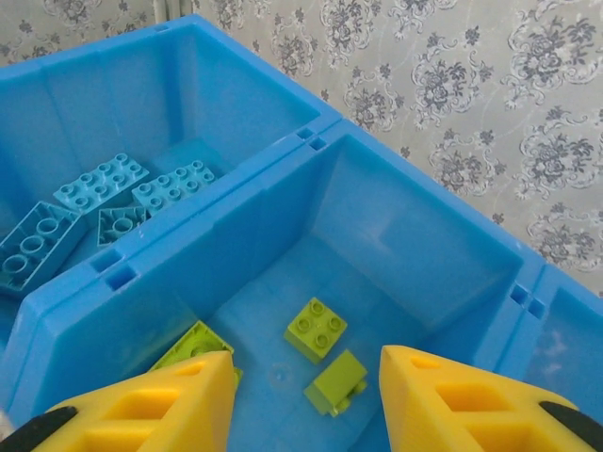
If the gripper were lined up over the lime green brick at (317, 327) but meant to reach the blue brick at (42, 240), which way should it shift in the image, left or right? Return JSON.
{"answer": "left"}

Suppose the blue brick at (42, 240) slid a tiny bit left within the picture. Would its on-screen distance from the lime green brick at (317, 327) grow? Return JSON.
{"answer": "yes"}

